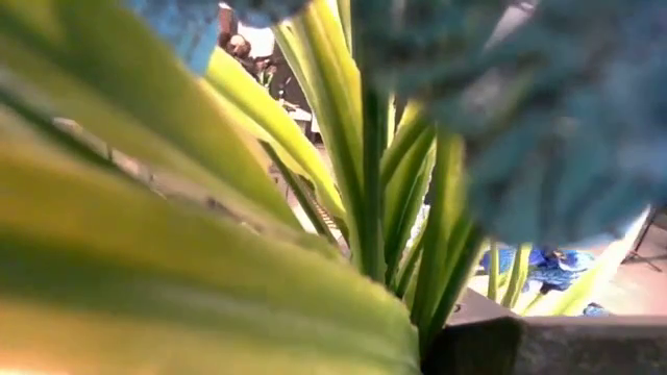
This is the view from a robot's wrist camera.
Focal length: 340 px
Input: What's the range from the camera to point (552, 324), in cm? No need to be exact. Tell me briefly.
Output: 4 cm, roughly.
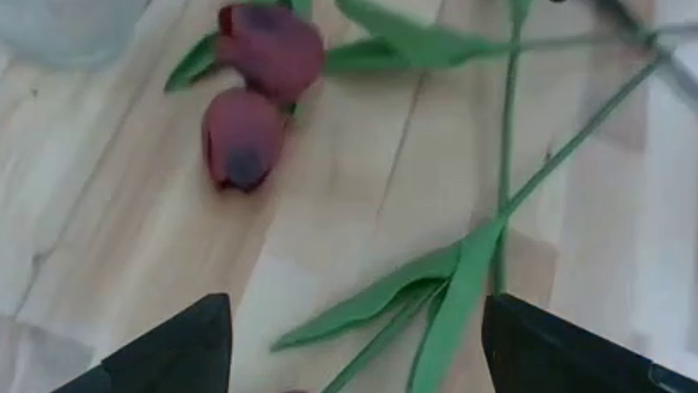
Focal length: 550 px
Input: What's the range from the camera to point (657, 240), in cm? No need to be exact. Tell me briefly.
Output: 30 cm, roughly.
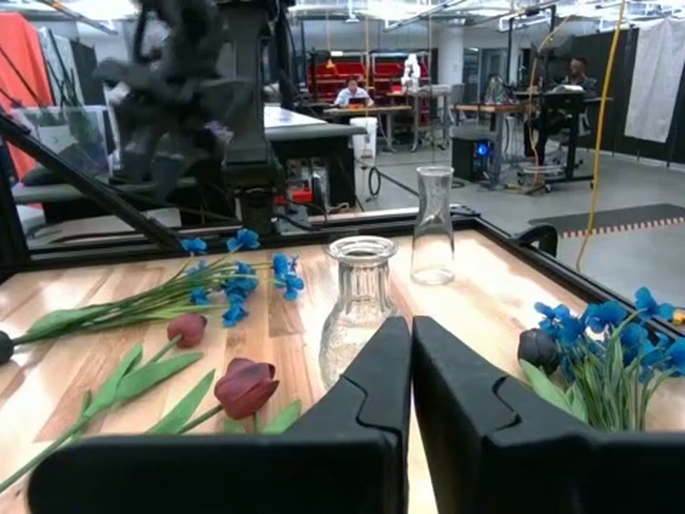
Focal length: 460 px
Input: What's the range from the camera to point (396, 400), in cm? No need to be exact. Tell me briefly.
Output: 7 cm, roughly.
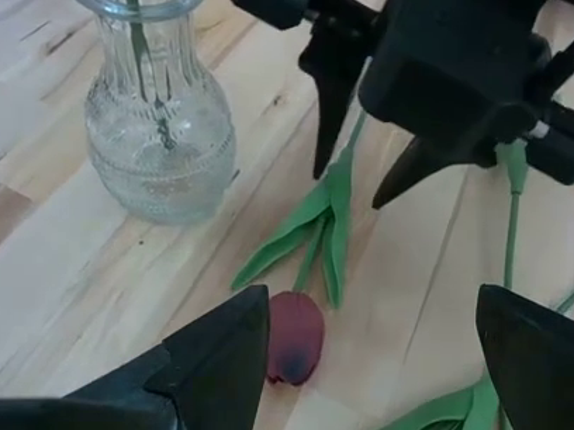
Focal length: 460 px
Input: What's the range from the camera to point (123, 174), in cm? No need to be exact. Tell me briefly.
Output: 23 cm, roughly.
